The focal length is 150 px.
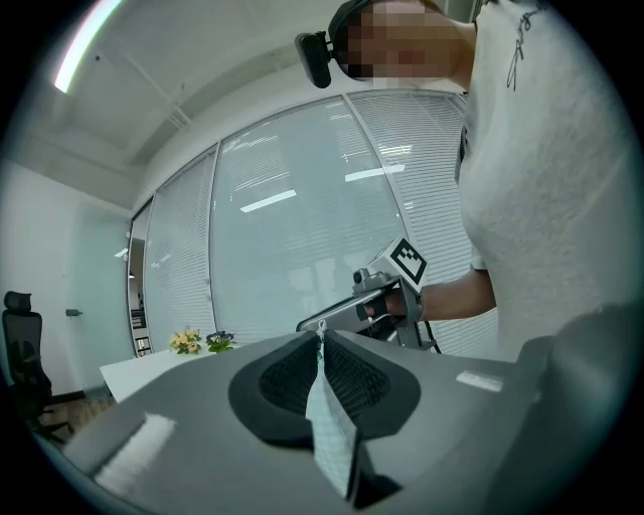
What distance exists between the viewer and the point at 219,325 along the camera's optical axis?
2.398 feet

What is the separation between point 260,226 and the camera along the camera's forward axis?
0.772 metres

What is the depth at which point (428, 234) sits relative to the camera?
60.7 centimetres

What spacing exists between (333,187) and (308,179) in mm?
150

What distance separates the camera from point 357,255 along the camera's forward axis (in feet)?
2.150

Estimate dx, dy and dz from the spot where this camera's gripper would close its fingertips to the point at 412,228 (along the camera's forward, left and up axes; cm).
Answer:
(51.3, -39.7, 17.3)

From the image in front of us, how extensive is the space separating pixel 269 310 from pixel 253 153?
1021 millimetres

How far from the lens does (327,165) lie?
75.4 centimetres

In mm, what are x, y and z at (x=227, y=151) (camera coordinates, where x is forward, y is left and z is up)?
(953, 753, 830)

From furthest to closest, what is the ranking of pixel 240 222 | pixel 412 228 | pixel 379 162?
pixel 240 222 → pixel 379 162 → pixel 412 228

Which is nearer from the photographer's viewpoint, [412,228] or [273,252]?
[412,228]

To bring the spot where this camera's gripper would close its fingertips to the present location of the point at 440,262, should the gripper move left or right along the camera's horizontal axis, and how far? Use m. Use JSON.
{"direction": "right", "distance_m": 0.518}

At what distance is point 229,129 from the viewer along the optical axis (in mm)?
986

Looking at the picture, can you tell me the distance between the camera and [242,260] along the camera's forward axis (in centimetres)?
76.4

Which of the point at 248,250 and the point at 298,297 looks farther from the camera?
the point at 248,250

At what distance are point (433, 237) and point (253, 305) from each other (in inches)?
36.50

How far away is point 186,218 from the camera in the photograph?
92.7 centimetres

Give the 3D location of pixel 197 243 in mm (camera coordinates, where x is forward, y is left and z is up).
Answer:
(850, 838, 76)

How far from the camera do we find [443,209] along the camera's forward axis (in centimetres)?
60.9

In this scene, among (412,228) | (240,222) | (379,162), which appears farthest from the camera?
(240,222)

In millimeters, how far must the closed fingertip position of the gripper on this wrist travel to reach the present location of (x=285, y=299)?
625

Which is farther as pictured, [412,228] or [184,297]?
[184,297]

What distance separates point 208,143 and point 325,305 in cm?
169.5

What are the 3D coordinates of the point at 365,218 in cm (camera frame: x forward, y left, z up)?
(67.3, -19.9, 16.8)

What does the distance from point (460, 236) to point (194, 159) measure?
2.117m

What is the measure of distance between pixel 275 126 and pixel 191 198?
867 mm

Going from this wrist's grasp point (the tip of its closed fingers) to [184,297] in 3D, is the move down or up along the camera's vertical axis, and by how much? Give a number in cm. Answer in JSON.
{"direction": "down", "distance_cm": 23.6}
